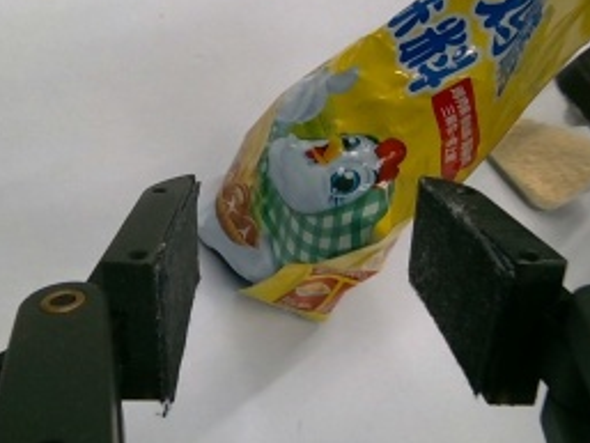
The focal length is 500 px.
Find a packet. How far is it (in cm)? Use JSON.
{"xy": [398, 115], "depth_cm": 15.7}
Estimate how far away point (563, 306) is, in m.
0.072
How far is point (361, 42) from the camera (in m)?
0.173
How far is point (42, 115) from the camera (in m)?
0.219
